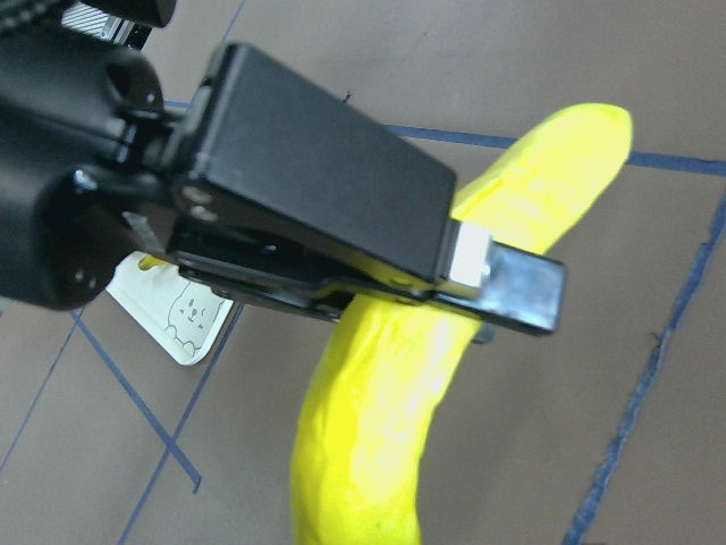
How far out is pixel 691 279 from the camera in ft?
1.00

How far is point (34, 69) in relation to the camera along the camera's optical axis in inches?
4.62

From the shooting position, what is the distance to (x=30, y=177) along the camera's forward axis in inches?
4.41

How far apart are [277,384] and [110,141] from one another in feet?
1.32

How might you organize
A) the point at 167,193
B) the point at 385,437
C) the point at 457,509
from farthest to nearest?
the point at 457,509, the point at 385,437, the point at 167,193

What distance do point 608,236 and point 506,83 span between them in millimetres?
177

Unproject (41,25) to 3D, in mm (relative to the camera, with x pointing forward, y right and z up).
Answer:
(120, -75, 57)

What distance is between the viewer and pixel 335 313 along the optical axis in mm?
171

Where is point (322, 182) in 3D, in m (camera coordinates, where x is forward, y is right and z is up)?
(0.105, -0.008, 0.018)

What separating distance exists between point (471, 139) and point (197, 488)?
422 mm

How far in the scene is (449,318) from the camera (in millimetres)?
143

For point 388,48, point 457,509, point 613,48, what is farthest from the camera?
point 388,48

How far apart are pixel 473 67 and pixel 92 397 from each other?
64.8 centimetres

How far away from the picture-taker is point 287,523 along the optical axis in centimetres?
43.1

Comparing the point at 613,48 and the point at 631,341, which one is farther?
the point at 613,48

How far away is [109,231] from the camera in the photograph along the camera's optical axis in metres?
0.14

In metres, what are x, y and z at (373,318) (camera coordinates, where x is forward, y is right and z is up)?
(0.144, 0.003, -0.013)

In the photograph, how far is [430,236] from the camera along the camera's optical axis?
0.12 metres

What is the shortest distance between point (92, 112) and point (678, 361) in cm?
30.8

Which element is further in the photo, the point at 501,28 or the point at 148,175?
the point at 501,28

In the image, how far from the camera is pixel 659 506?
276 mm

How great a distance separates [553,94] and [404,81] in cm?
17.4

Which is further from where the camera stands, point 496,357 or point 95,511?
point 95,511
